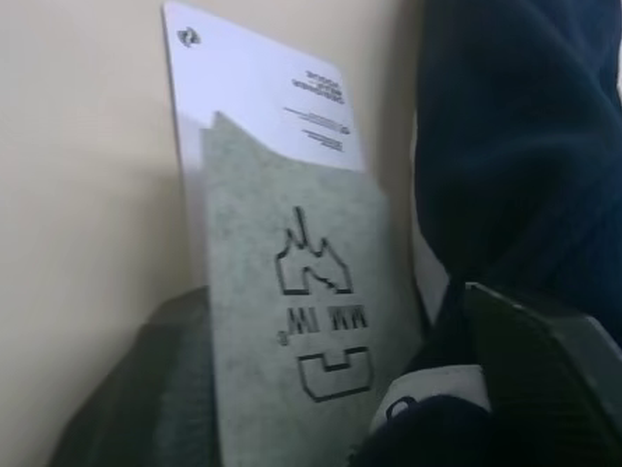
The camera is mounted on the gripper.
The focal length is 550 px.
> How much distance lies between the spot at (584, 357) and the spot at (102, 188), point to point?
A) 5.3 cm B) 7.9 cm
B)
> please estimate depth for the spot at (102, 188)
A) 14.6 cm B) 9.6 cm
B)
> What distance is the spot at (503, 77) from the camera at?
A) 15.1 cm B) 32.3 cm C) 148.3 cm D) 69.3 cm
A)
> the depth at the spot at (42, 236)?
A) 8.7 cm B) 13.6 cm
A)
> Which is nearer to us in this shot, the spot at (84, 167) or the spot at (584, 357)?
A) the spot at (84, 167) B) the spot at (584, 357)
B)
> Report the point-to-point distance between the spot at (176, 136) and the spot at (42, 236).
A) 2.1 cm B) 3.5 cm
B)
